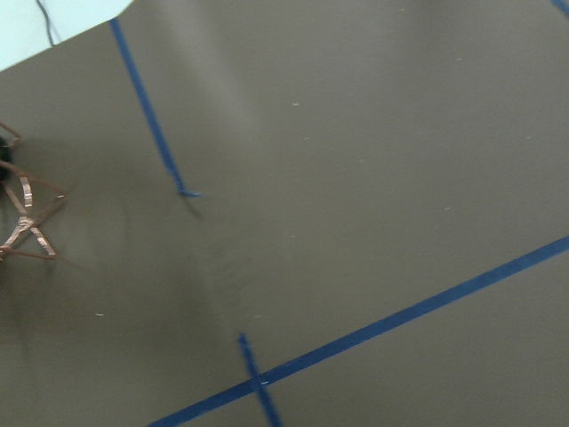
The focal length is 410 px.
Check whether the distance from the camera to pixel (227, 252) exceeds 0.8m.
a) Yes
b) No
b)
Depth estimate for pixel (119, 69), please.
a) 0.435m
b) 0.646m
a)
Is pixel (203, 104) at a shallower depth than pixel (533, 315)?
a) No
b) Yes
a)
what is distance of pixel (294, 55) to the camera
a) 0.240m
b) 0.704m
c) 0.140m
d) 0.411m
d)
distance camera pixel (150, 412)
a) 0.736m
b) 1.600m
c) 0.338m
c)
Based on this photo, what's the distance between pixel (227, 252) and pixel (203, 104)?
a) 0.153m
b) 0.234m
c) 0.100m
d) 0.065m
a)
What distance separates pixel (150, 166) from the camera?
a) 0.223m
b) 0.718m
c) 0.400m
d) 1.290m
c)
